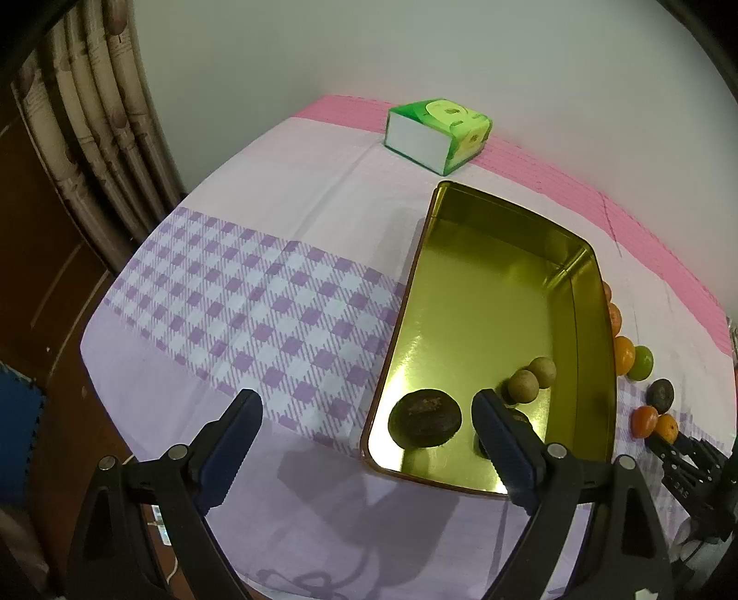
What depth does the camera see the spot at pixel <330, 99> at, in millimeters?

approximately 423 millimeters

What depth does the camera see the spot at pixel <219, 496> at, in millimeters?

approximately 65 millimeters

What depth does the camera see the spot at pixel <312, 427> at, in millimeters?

approximately 171 millimeters

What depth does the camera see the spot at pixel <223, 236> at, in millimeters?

approximately 240 millimeters

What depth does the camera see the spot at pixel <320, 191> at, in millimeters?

approximately 277 millimeters

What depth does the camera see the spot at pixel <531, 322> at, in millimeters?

approximately 221 millimeters

